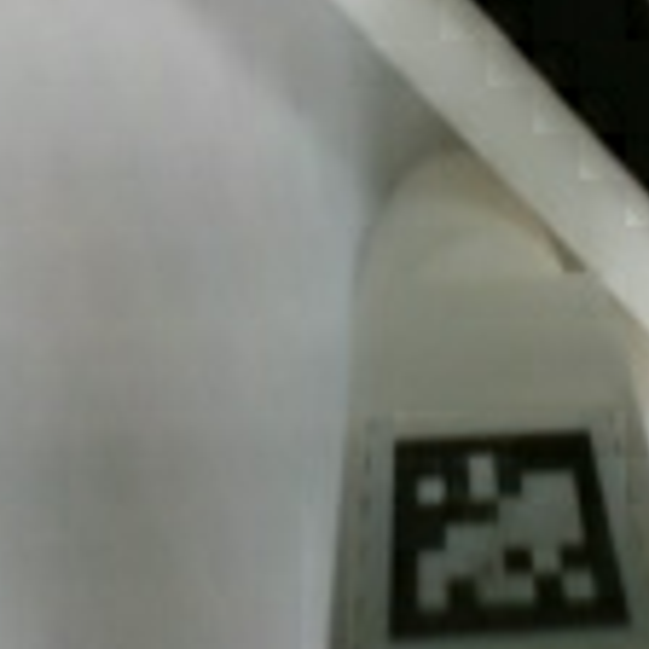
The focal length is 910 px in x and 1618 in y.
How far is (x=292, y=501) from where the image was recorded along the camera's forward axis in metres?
0.154

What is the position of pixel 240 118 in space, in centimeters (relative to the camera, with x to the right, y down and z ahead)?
(-1.3, -1.8, 14.2)

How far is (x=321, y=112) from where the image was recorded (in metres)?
0.141

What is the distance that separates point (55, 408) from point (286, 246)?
0.039 meters

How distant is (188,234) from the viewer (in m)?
0.146

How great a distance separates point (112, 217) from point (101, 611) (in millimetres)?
39

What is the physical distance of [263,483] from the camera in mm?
154

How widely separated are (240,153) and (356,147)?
18 millimetres

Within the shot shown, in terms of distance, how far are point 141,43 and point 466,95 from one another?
5.0 cm

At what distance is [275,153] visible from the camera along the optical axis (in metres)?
0.143

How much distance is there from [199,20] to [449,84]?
3.9cm

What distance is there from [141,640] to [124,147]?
0.048 metres

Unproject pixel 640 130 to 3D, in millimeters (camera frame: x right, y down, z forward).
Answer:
(50, -18, 142)

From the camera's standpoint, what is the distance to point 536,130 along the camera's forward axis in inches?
4.53

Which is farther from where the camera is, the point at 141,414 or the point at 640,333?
the point at 141,414

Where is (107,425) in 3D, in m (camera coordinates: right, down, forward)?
(-0.034, 0.009, 0.152)

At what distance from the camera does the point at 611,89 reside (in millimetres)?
140

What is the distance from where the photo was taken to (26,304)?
0.149m

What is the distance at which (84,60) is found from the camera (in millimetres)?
141
